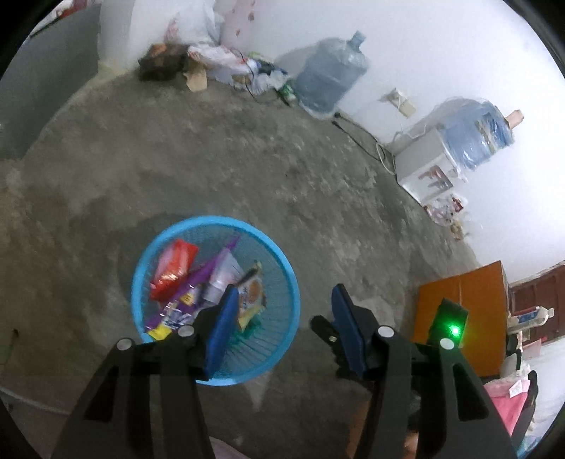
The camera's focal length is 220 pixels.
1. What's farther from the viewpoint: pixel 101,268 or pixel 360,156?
Pixel 360,156
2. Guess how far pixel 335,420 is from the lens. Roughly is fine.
Approximately 47 cm
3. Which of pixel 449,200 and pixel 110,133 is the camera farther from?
Pixel 449,200
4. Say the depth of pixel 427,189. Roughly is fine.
Approximately 104 cm
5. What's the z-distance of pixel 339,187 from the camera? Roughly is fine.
Approximately 79 cm
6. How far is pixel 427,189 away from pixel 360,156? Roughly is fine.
Approximately 49 cm
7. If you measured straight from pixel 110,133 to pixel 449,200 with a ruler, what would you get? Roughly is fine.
Approximately 168 cm
